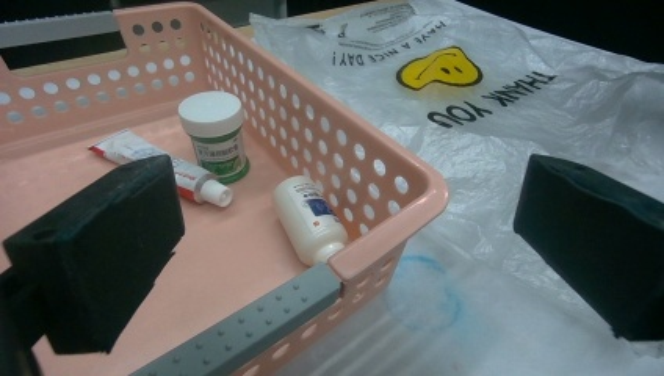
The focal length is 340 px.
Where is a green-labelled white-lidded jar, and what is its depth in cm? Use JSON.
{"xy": [213, 133], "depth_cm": 21.8}
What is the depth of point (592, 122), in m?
0.33
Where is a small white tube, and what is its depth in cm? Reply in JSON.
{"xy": [190, 180], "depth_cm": 22.2}
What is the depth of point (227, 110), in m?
0.22
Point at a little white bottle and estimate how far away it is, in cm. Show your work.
Position in the image: (309, 218)
Opposite edges: (285, 231), (331, 207)
Size in pixels = √((331 − 285)² + (231 − 207)²) = 52 px
True size ≈ 3.0 cm
Distance from the camera = focal length × true size / size in pixels = 340 × 3.0 / 52 = 19.6 cm
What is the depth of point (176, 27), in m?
0.30
